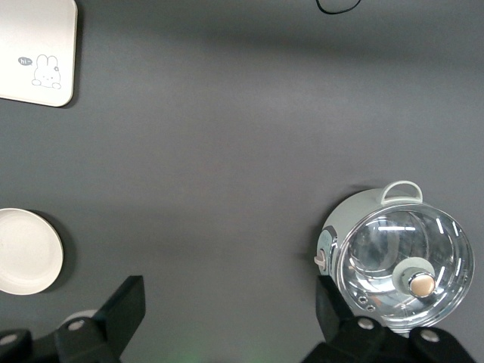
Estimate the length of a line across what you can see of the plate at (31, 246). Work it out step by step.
Actual size ≈ 18.7 cm
Opposite edges: (31, 212), (31, 293)
Apparent size = 293 - 212 = 81 px
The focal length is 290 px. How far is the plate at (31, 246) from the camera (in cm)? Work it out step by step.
Depth = focal length · actual size / apparent size = 290 · 18.7 / 81 = 67.0 cm
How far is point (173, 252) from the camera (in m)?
0.656
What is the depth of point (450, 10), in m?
0.566
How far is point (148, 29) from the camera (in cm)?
57.7
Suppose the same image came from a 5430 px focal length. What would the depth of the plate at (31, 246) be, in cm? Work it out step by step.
Depth = focal length · actual size / apparent size = 5430 · 18.7 / 81 = 1253.6 cm
